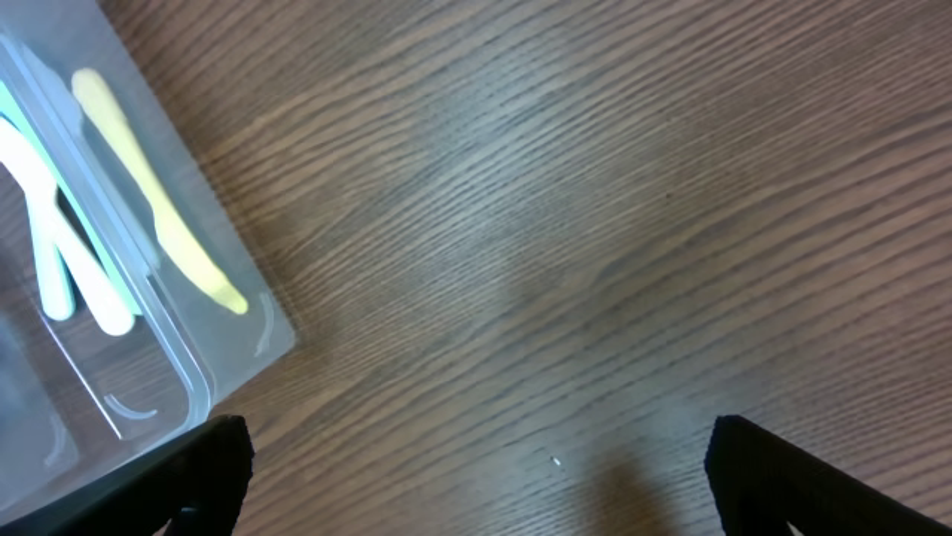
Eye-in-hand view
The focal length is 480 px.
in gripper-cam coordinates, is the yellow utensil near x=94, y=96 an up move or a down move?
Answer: up
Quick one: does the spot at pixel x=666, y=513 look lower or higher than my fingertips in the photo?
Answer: lower
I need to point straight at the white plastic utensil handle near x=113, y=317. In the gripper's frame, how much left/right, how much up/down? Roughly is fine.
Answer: 23 centimeters left, 9 centimeters down
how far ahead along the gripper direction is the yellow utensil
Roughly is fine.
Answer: 23 centimeters
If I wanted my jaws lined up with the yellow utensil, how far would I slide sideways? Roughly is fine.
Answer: 23 centimeters left
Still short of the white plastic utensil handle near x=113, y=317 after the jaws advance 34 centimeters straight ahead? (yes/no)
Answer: no
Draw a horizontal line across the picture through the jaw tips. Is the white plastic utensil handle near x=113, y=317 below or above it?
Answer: above
